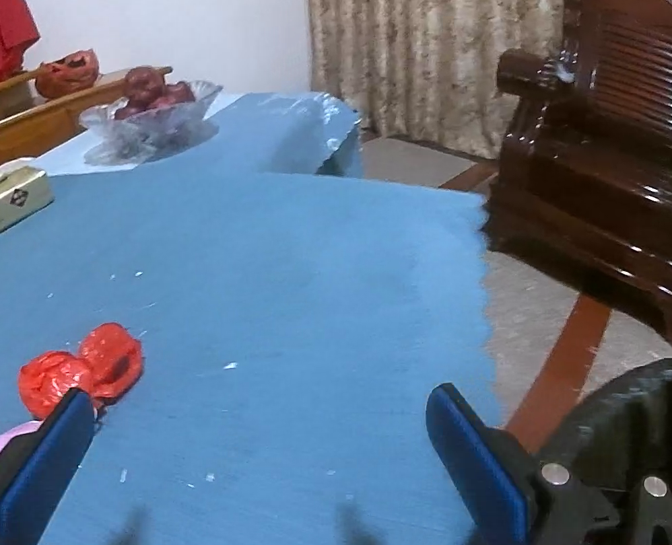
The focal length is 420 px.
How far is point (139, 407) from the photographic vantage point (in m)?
0.23

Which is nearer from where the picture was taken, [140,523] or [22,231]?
[140,523]

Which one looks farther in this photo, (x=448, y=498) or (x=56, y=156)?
(x=56, y=156)

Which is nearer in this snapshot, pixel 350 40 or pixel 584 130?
pixel 584 130

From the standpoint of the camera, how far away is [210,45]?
1.82 m

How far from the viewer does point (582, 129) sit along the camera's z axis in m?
1.35

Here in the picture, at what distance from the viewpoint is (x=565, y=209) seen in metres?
1.05

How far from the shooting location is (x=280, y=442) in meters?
0.21

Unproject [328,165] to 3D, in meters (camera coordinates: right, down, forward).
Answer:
(-0.014, -0.255, 0.974)

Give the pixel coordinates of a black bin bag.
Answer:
(664, 418)

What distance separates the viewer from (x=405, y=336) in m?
0.28

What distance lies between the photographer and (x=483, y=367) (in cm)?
26.3

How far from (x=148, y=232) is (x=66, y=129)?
3.519 feet

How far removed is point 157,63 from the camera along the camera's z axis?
64.44 inches

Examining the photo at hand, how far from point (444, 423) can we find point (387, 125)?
2.36m

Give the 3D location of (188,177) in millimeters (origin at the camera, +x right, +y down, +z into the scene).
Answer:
(-193, -127, 514)

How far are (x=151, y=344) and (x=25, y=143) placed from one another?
47.50 inches

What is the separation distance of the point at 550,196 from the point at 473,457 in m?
1.18
